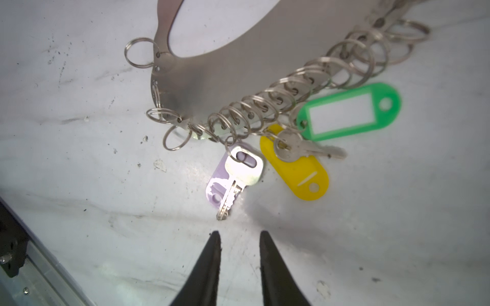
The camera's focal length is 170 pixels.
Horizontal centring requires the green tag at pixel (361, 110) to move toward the left.
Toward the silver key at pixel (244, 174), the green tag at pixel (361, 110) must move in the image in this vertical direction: down.
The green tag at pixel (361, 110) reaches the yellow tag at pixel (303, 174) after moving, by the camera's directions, 2.6 centimetres left, 3.4 centimetres down and 1.1 centimetres forward.
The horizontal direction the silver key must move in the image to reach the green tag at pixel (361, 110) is right.
